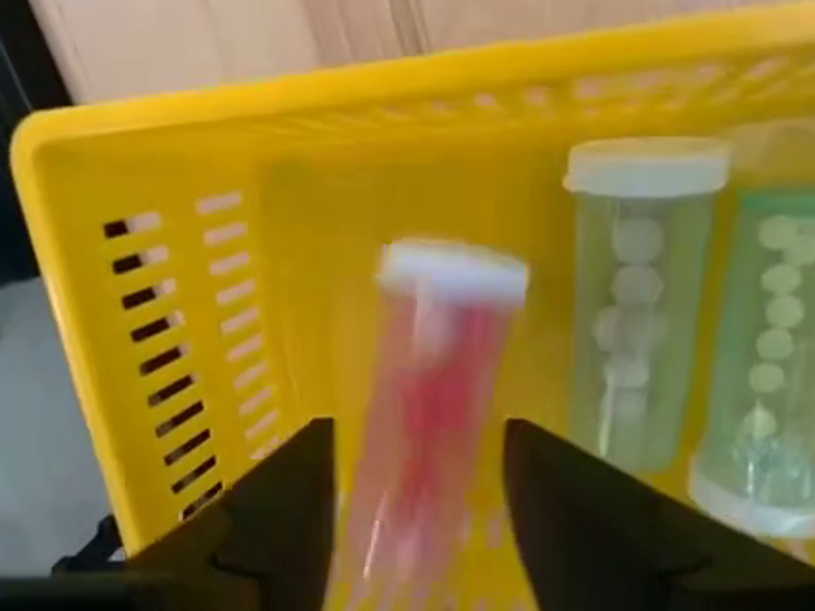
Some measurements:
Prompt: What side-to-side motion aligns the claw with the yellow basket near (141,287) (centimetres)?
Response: left: 5.6 centimetres

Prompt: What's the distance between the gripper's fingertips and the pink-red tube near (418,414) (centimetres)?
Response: about 1.4 centimetres

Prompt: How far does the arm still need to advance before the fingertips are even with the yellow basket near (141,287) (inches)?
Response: about 0.9 inches

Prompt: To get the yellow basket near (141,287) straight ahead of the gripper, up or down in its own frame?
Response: up

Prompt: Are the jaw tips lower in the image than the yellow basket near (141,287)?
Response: yes

